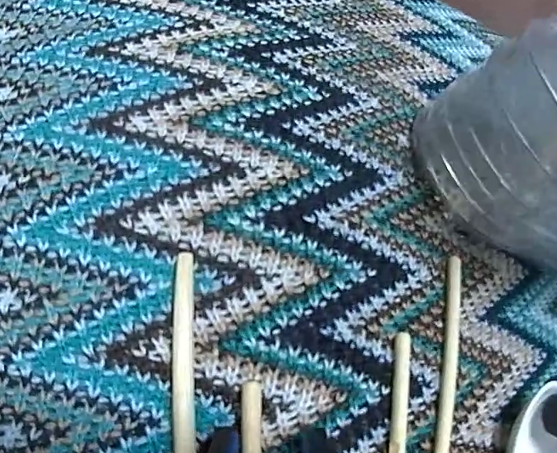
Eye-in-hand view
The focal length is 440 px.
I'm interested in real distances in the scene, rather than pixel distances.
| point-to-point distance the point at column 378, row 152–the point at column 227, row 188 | 7.0 centimetres |
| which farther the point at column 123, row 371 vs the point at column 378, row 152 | the point at column 378, row 152 |
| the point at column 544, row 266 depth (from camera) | 19.5 centimetres |
